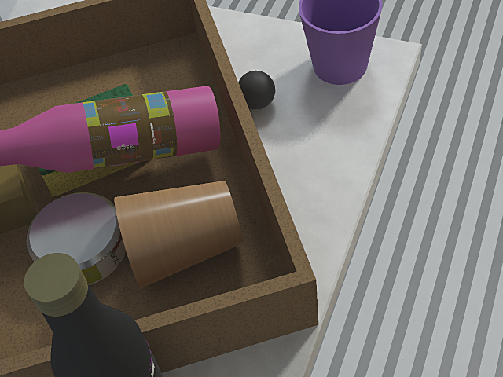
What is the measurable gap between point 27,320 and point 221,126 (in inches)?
10.53

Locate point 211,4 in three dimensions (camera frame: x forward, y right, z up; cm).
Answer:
(232.9, -12.7, 57.6)

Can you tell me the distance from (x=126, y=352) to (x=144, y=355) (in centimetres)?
2.0

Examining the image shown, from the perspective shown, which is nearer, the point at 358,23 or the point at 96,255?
the point at 96,255

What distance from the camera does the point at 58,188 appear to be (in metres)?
0.717

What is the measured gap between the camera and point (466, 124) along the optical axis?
1939mm

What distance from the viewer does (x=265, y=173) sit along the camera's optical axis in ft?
2.053

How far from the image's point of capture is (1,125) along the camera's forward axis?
0.790 meters

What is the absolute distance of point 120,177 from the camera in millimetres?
731

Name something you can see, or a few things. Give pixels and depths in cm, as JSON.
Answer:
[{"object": "can", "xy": [79, 234], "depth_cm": 65.2}]

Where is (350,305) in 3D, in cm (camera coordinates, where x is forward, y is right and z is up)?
(166.0, 22.1, -26.0)

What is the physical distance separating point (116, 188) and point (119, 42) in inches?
7.67

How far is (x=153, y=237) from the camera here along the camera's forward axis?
600 mm

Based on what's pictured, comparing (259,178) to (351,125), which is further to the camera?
(351,125)

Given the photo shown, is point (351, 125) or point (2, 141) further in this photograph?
point (351, 125)

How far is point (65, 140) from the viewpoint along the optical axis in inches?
24.99

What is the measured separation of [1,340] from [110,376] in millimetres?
226

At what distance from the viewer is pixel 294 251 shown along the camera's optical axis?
22.70 inches
